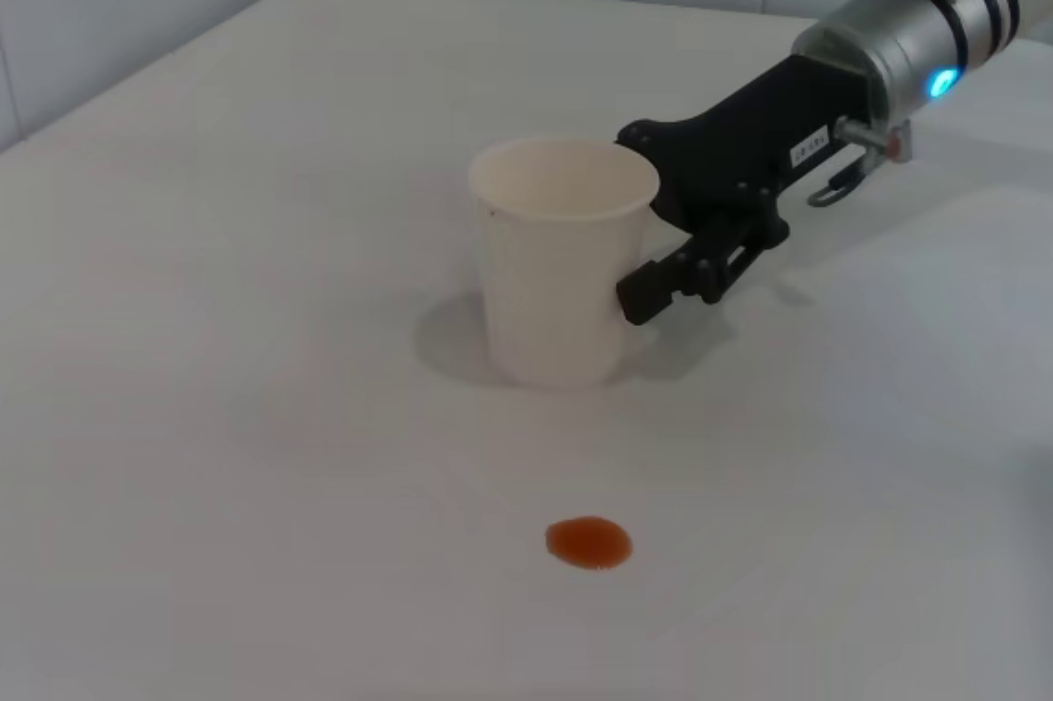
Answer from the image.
<question>Tell me how wide the cup is. Answer in centimetres. Leave out the unit.</question>
<answer>6.0</answer>
<question>Please estimate the real-world length of the cup, taking its longest visible dimension. Answer in centimetres. Leave out the unit.</question>
<answer>9.9</answer>
<question>What would a ruler say the stain is, lengthwise? Answer in centimetres. Leave out the unit.</question>
<answer>2.8</answer>
<question>distance from camera to the cup? Answer in centimetres. Leave out the unit.</question>
<answer>40.9</answer>
